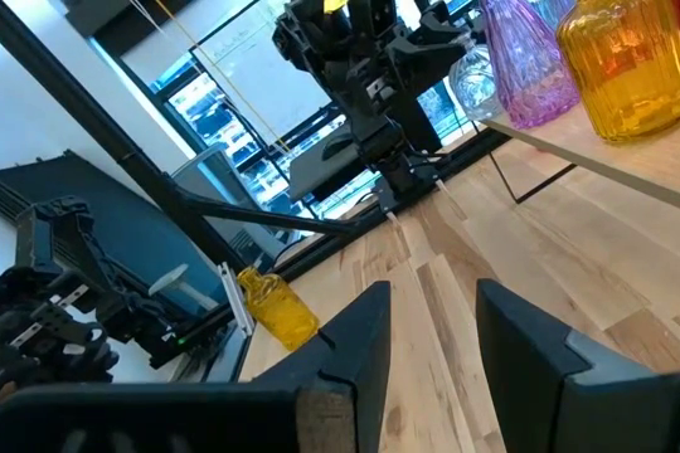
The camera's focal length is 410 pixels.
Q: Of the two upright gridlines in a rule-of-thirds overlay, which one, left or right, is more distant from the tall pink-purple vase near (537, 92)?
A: left
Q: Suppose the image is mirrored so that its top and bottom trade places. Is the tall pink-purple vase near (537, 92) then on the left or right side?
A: right
